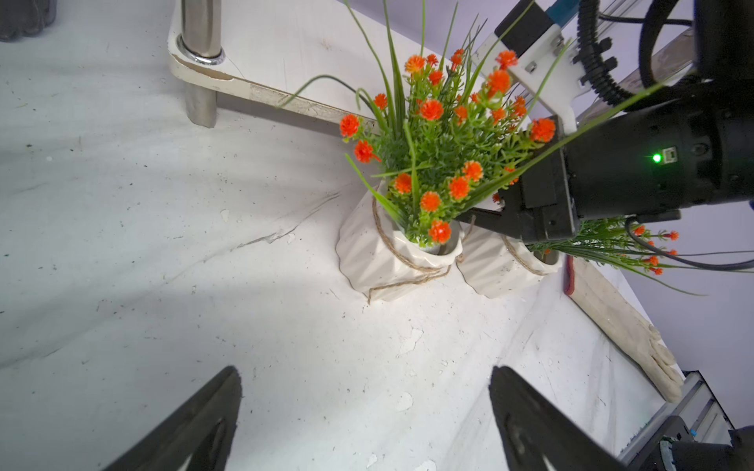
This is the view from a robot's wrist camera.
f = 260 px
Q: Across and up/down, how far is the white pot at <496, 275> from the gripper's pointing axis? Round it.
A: right by 14 cm, down by 8 cm
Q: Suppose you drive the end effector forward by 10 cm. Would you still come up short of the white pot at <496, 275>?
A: yes
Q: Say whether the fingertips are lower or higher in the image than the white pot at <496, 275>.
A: lower
